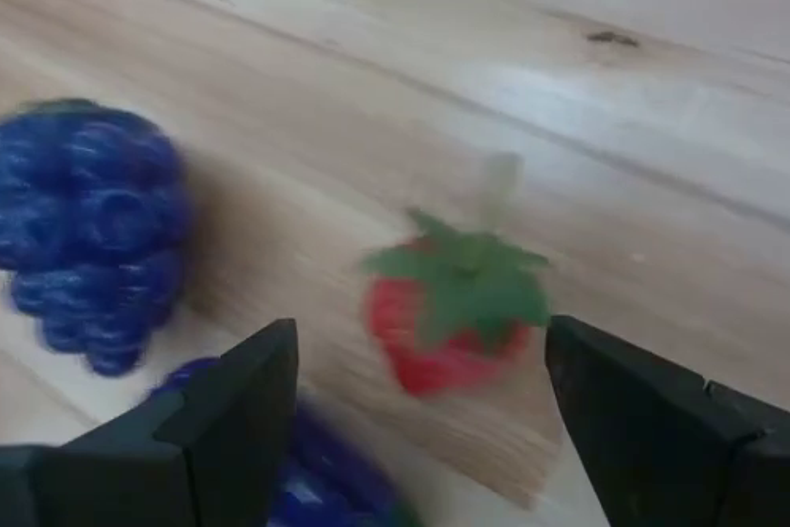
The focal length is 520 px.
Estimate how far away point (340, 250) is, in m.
0.130
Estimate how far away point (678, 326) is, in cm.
10.8
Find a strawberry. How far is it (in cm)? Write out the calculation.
Location: (456, 308)
Edge pixels: (374, 336), (527, 249)
Apparent size = sqrt((527 - 374)^2 + (336 - 249)^2) = 176 px
Real size: about 4.0 cm
Distance from the camera = focal length * real size / apparent size = 520 * 4.0 / 176 = 11.8 cm
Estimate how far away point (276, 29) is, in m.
0.139
